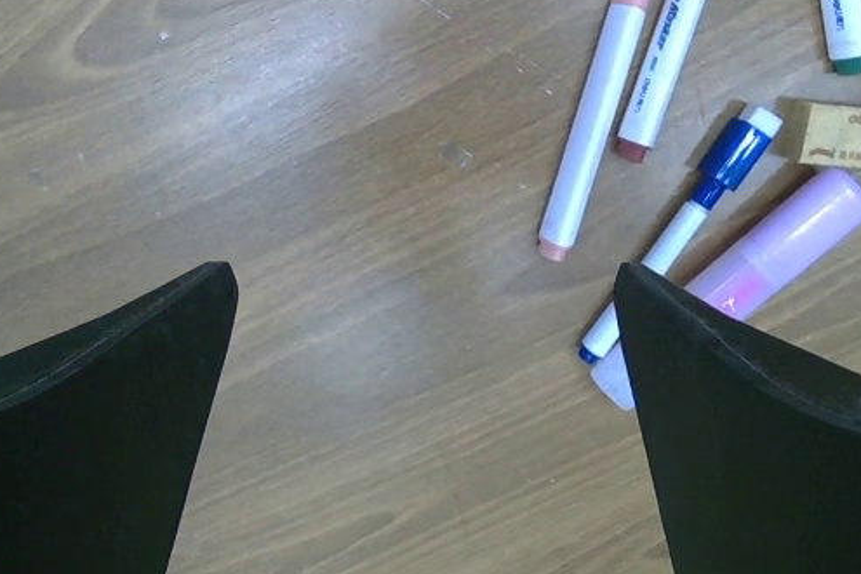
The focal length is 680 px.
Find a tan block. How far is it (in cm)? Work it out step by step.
Position in the image: (846, 133)
Edges: (837, 166), (845, 104)
Apparent span = √((845 − 837)² + (166 − 104)²) = 63 px
Physical span ≈ 2.2 cm
Distance from the camera = focal length × physical span / apparent span = 680 × 2.2 / 63 = 23.7 cm
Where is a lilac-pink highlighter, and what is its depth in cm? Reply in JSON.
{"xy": [769, 263], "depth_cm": 24.3}
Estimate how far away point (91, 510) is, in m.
0.09
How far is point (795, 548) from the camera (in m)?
0.07
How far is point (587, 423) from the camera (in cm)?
27.4
